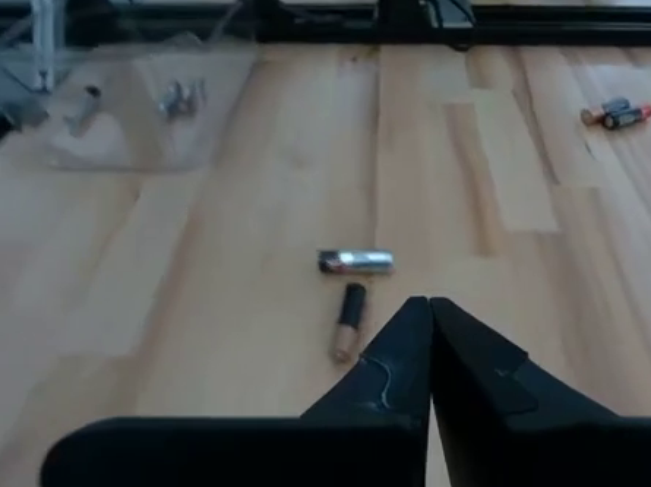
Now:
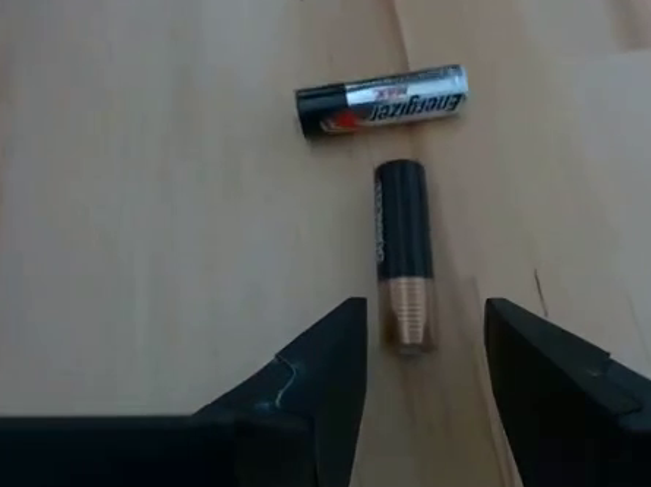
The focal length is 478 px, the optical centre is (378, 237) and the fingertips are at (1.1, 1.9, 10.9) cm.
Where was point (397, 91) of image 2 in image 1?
[362, 256]
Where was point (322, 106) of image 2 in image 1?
[329, 257]
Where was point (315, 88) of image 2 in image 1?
[328, 250]
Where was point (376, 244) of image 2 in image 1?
[337, 315]
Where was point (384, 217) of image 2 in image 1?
[343, 304]
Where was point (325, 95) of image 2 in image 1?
[330, 253]
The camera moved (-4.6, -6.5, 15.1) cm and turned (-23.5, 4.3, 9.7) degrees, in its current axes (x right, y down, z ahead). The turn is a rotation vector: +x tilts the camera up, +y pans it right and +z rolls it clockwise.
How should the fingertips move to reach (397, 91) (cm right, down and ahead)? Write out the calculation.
Same point in image 1: (362, 256)
Lens distortion: small
Corrected for the turn = (362, 256) rotated by (23.5, -4.3, -9.7) degrees = (309, 58)
Parallax in x = 309 - 397 = -88 px
Pixels from centre = 309 - 378 = -69 px
Depth = (focal length * move right - pixels from centre * move ahead) / parallax = (478 * (-4.6) - (-69) * 15.1) / (-88) = (-2198.8 - (-1041.9)) / (-88) = -1156.9 / (-88) = 13.1 cm
Right of the camera = (x - centre x) * depth / focal length = (397 - 378) * 13.1 / 478 = 0.5 cm
Down from the camera = (y - centre y) * depth / focal length = (91 - 237) * 13.1 / 478 = -4.0 cm
From the fingertips = (right, down, depth) - fingertips = (0.5, -4.0, 13.1) - (1.1, 1.9, 10.9) = (-0.6, -5.9, 2.2) cm
Between the fingers? no
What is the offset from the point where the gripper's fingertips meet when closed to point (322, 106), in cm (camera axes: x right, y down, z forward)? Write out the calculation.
Same point in image 1: (329, 257)
Lens distortion: small
Corrected for the turn = (329, 257) rotated by (23.5, -4.3, -9.7) degrees = (274, 65)
Parallax in x = 274 - 322 = -48 px
Pixels from centre = 274 - 378 = -104 px
Depth = (focal length * move right - pixels from centre * move ahead) / parallax = (478 * (-4.6) - (-104) * 15.1) / (-48) = (-2198.8 - (-1570.4)) / (-48) = -628.4 / (-48) = 13.1 cm
Right of the camera = (x - centre x) * depth / focal length = (322 - 378) * 13.1 / 478 = -1.5 cm
Down from the camera = (y - centre y) * depth / focal length = (106 - 237) * 13.1 / 478 = -3.6 cm
From the fingertips = (right, down, depth) - fingertips = (-1.5, -3.6, 13.1) - (1.1, 1.9, 10.9) = (-2.6, -5.5, 2.2) cm
Between the fingers? no
